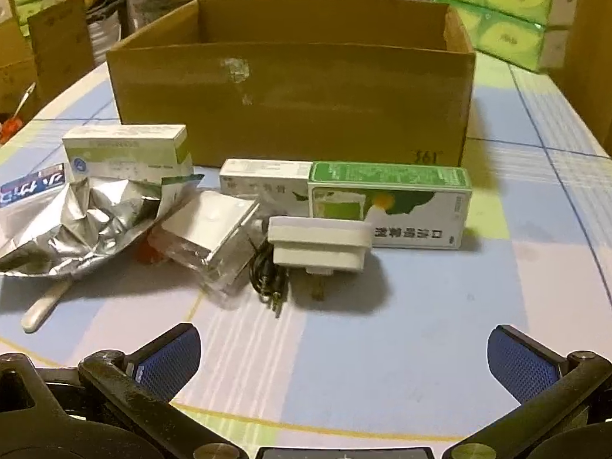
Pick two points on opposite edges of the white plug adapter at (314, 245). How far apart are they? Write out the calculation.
True size ≈ 6.0 cm
Endpoints: (269, 242), (369, 250)
Size in pixels = sqrt((369 - 269)^2 + (250 - 242)^2) = 100 px
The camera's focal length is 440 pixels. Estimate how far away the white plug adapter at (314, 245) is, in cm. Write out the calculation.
Distance from the camera = focal length * true size / size in pixels = 440 * 6.0 / 100 = 26.4 cm
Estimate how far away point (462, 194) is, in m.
0.297
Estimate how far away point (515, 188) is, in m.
0.397
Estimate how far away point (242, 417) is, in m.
0.220
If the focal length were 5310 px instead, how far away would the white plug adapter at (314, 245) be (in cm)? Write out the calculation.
Distance from the camera = focal length * true size / size in pixels = 5310 * 6.0 / 100 = 318.6 cm
